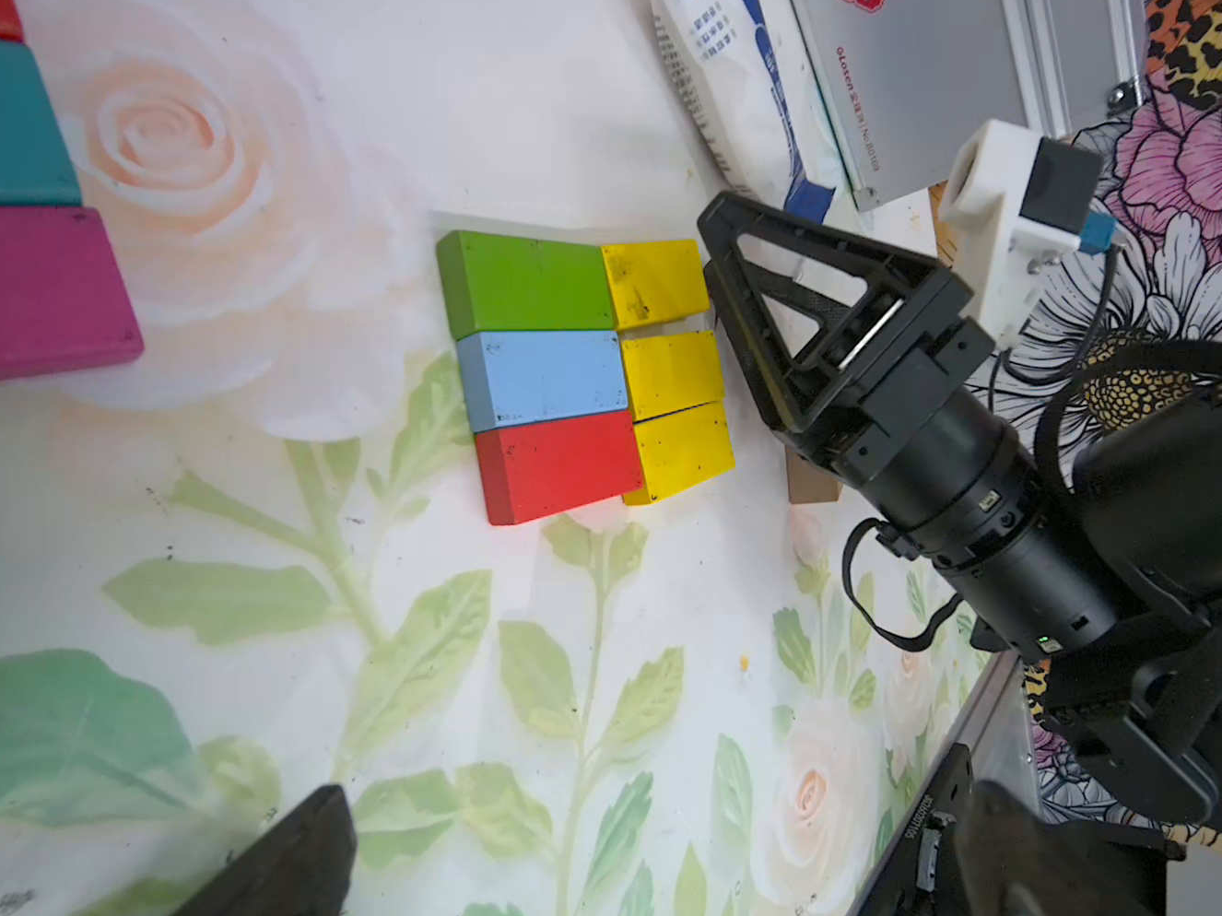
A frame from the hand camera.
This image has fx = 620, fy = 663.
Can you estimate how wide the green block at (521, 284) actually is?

1.2 inches

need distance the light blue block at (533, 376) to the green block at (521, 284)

1.1 inches

